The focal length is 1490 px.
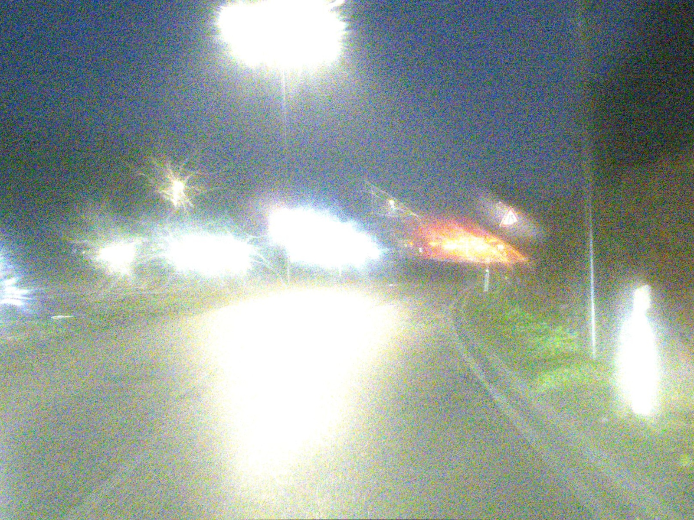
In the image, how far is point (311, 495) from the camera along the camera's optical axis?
9181mm

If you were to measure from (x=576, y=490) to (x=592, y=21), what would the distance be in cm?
774

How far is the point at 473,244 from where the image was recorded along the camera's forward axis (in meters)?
53.1

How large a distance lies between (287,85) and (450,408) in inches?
1573

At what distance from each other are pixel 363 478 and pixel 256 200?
144 ft

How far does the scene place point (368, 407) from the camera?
14070mm

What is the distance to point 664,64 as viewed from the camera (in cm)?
3974

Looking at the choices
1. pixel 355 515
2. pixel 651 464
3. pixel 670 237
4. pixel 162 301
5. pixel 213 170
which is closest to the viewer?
pixel 355 515

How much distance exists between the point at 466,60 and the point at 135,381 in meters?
38.2

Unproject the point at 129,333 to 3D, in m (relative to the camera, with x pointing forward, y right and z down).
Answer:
(24.99, -3.66, 1.23)

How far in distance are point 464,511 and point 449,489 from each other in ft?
2.84

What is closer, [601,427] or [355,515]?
[355,515]

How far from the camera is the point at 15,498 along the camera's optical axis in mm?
8982

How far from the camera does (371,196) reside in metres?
53.5

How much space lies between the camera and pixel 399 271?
53355 mm

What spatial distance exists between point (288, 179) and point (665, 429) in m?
43.0

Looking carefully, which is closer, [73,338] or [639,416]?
[639,416]

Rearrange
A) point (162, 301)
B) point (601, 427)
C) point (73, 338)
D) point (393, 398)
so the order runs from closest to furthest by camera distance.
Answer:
point (601, 427) → point (393, 398) → point (73, 338) → point (162, 301)

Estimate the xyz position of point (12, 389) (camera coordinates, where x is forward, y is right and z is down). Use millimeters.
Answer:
(15708, -3529, 1359)

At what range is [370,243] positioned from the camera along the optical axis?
5341 centimetres

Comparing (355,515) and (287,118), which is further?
(287,118)

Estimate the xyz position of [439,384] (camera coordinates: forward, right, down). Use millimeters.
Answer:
(16602, 1033, 1385)

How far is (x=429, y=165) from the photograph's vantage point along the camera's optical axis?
53.2 metres
